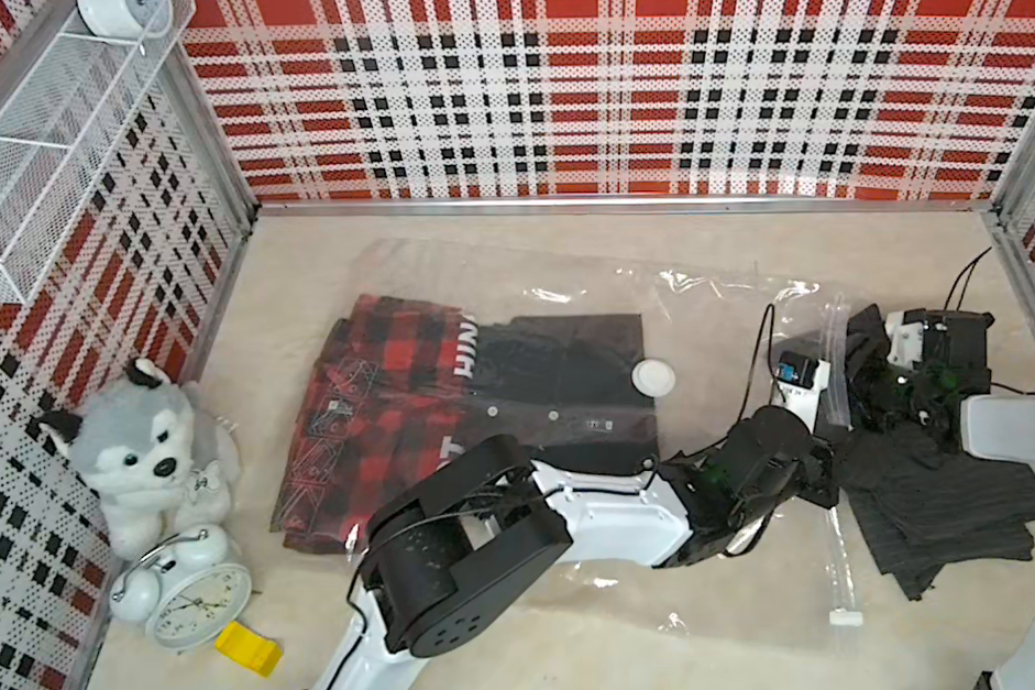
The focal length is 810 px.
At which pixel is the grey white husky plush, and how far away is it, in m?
(157, 462), 0.785 m
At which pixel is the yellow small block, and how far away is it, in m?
(262, 655), 0.808 m
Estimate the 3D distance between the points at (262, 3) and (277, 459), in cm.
56.2
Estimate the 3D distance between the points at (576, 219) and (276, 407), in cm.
50.6
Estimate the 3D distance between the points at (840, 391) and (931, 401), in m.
0.110
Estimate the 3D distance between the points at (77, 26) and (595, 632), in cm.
81.7
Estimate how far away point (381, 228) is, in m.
1.233
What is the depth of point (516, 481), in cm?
55.8
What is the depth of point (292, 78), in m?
1.112
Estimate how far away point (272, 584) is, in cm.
87.8
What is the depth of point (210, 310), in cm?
117.6
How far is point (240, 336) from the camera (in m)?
1.109
